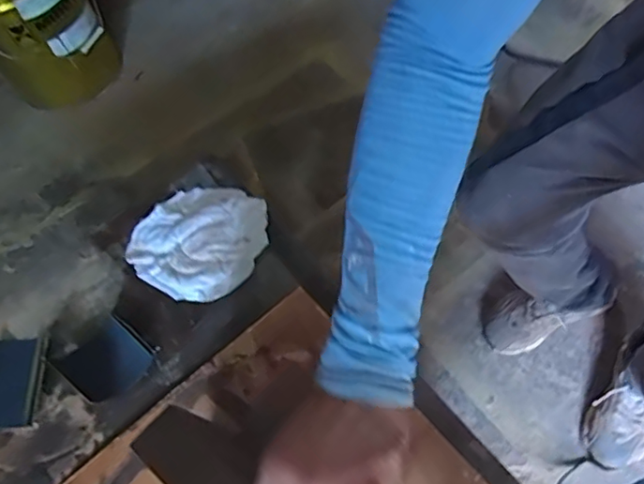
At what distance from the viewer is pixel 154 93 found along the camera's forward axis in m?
1.513

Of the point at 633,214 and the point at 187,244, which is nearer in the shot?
the point at 187,244

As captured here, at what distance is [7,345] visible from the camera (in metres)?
0.731

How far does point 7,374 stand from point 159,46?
1.113 meters

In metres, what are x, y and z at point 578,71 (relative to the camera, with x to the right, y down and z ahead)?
(0.268, -0.177, 0.545)

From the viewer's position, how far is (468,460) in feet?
1.966

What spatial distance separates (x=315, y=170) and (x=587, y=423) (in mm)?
792

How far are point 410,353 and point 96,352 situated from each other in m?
0.489

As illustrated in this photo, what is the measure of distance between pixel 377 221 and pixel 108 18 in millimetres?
1428

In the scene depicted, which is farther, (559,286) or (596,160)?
(559,286)

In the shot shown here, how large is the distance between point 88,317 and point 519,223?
0.569 m

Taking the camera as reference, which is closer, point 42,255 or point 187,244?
point 187,244

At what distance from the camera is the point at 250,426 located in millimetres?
632

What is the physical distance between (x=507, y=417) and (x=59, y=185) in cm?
114.5

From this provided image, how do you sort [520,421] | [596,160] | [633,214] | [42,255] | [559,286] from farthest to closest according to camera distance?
1. [42,255]
2. [633,214]
3. [520,421]
4. [559,286]
5. [596,160]

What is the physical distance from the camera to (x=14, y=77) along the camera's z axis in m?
1.327

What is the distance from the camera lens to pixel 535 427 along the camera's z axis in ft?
3.240

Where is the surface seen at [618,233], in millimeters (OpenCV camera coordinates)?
(638, -19, 1123)

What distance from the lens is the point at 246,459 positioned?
614mm

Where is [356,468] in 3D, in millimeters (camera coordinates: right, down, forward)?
(21, 135, 329)

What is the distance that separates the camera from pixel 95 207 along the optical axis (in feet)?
4.456

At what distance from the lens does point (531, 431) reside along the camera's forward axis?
38.83 inches

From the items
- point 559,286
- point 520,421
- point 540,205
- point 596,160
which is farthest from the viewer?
point 520,421
